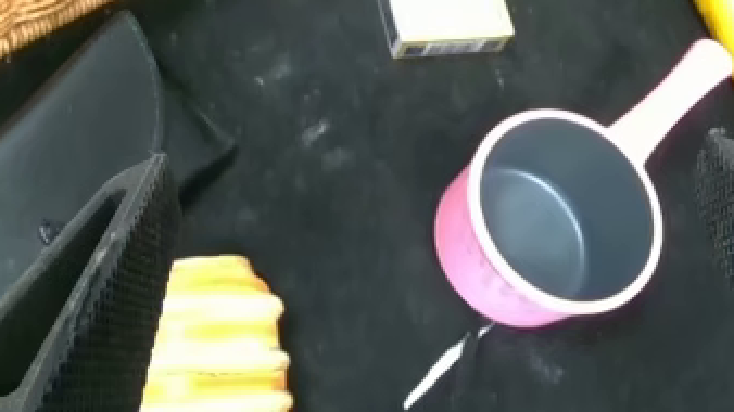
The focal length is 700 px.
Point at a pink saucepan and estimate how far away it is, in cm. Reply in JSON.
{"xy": [550, 217], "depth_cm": 33.9}
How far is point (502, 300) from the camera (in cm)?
28.9
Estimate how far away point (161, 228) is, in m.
0.117
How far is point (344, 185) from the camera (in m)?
0.318
